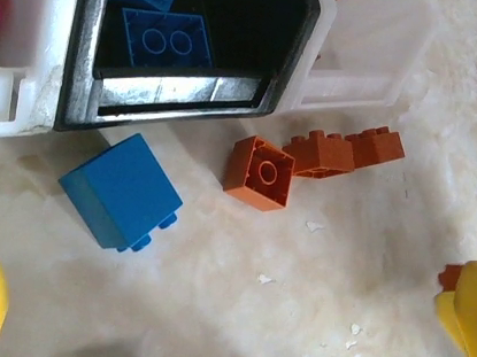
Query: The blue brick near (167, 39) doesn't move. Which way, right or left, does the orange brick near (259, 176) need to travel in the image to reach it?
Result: Left
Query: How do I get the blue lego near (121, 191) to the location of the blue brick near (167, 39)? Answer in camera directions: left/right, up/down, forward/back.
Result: Right: 1 cm, up: 7 cm and forward: 5 cm
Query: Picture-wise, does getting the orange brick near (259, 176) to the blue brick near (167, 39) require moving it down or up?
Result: Up
